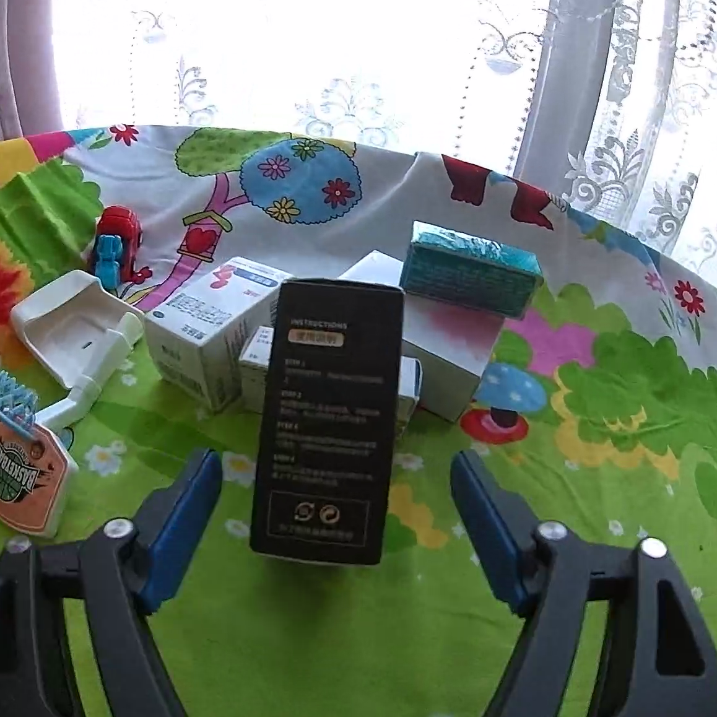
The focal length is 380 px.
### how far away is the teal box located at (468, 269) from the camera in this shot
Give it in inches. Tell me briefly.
The camera sees the teal box located at (468, 269) at a depth of 6.6 inches.

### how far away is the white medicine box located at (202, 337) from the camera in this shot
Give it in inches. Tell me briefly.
The camera sees the white medicine box located at (202, 337) at a depth of 5.7 inches.

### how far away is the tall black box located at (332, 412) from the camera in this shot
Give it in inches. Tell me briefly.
The camera sees the tall black box located at (332, 412) at a depth of 4.0 inches.

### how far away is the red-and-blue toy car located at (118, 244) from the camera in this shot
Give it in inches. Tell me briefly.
The camera sees the red-and-blue toy car located at (118, 244) at a depth of 8.7 inches.

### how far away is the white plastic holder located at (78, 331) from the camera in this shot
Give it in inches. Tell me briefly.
The camera sees the white plastic holder located at (78, 331) at a depth of 7.6 inches.

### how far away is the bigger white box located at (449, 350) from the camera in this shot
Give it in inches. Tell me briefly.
The camera sees the bigger white box located at (449, 350) at a depth of 6.3 inches.

